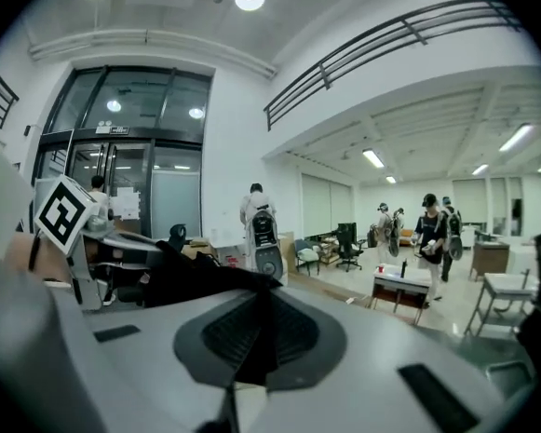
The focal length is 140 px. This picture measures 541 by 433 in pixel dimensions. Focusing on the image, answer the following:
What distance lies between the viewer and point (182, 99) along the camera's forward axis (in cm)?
211.4

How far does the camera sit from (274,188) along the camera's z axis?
297.9cm

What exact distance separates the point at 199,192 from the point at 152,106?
2022 mm

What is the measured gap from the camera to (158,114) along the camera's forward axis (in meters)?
1.874

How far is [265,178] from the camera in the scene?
2860 mm

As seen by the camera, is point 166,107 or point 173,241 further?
point 166,107

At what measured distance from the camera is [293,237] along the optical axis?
322.7 cm

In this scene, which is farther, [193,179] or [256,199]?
[193,179]

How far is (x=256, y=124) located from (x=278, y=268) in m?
2.861

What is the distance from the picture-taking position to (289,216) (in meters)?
3.209

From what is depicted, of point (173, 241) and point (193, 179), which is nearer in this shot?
point (173, 241)

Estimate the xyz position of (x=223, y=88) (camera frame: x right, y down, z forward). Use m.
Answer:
(-0.960, -2.681, 2.271)

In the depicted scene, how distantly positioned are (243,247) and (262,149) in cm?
198.4

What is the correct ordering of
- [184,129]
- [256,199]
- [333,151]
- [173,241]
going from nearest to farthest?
1. [173,241]
2. [256,199]
3. [184,129]
4. [333,151]

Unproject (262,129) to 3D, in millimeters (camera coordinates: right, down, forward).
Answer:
(-175, -1895, 2797)

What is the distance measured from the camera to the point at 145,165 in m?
1.824

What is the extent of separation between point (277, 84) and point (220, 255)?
3.829 metres

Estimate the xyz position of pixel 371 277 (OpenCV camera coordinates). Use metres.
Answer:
(2.140, 1.284, 2.515)

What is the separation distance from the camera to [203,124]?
2.389m

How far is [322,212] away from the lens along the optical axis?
4.178 m

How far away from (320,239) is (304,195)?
5.039 ft

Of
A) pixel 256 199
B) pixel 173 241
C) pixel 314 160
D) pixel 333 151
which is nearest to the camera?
pixel 173 241

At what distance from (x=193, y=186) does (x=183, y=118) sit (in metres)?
1.419
